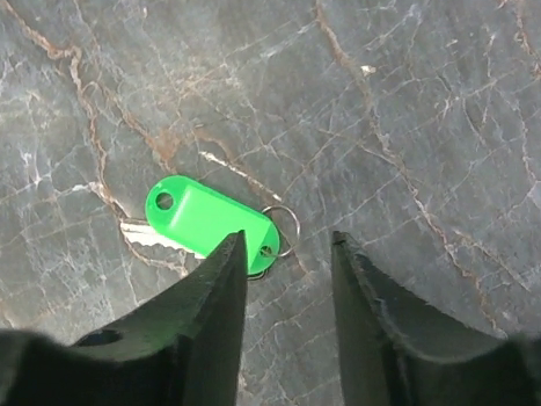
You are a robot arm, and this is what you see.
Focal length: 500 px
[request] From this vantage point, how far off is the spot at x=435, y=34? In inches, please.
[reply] 7.0
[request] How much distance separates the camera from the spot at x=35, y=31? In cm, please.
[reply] 17.7
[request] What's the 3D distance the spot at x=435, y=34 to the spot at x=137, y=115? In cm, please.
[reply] 11.1
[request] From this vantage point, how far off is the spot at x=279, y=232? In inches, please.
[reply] 7.0
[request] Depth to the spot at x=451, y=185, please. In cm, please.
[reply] 17.9
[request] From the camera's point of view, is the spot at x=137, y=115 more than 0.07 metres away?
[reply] Yes
